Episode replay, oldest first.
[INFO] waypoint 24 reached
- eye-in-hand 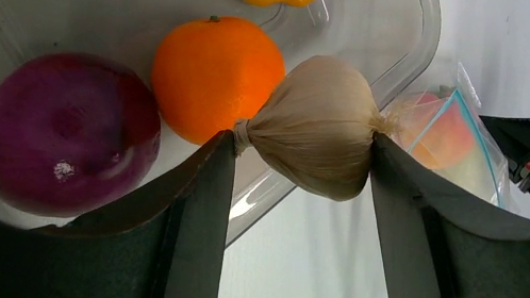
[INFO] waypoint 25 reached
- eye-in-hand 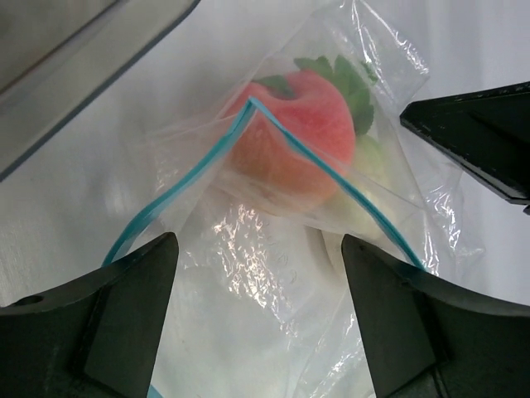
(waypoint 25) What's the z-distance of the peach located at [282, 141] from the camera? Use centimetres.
17 cm

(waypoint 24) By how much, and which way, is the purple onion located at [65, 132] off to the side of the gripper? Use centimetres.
10 cm to the left

